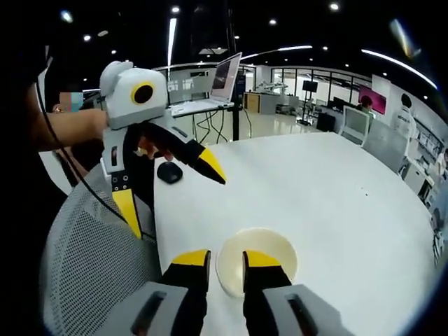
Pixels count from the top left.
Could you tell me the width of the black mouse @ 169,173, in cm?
5.9 centimeters
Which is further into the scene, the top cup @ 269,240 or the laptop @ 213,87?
The laptop
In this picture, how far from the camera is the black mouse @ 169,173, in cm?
39.8 centimeters
